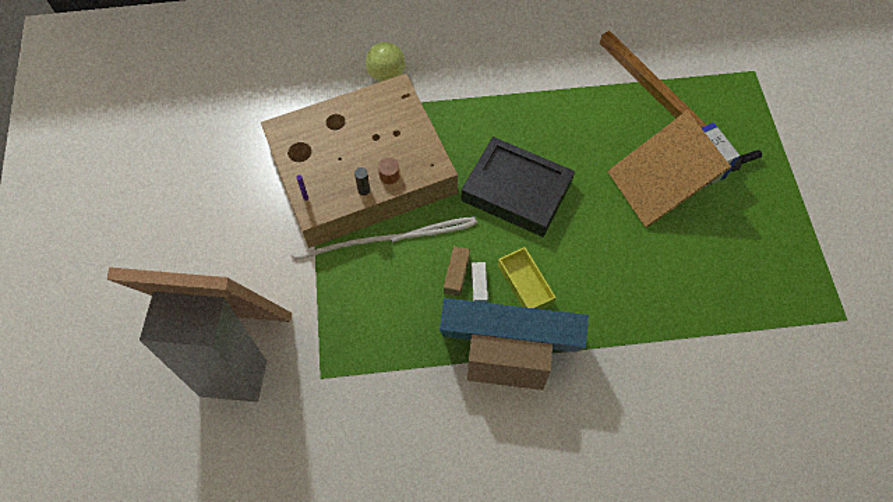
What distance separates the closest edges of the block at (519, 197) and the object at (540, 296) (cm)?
3.3 cm
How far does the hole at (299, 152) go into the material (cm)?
3.3 cm
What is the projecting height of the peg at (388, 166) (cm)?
2.2 cm
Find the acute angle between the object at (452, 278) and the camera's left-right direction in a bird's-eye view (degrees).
78 degrees
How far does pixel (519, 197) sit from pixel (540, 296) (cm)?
13.2 cm
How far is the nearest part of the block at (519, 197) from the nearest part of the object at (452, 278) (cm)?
6.7 cm
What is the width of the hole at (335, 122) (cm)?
2.7 cm
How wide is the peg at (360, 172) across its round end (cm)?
1.6 cm
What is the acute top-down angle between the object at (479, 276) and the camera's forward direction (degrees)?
2 degrees
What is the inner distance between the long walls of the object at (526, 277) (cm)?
3.4 cm
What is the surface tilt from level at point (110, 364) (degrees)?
0 degrees
